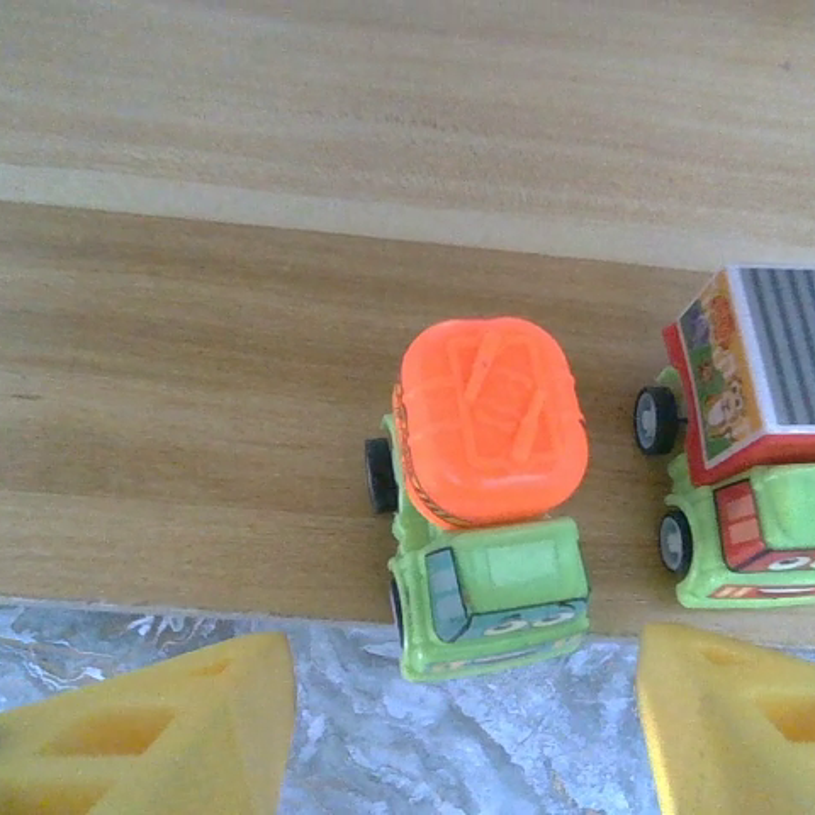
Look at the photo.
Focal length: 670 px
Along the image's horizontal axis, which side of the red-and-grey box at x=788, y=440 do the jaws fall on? left
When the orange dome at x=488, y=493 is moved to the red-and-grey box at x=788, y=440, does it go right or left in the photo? right
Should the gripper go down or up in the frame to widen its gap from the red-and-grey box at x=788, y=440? down
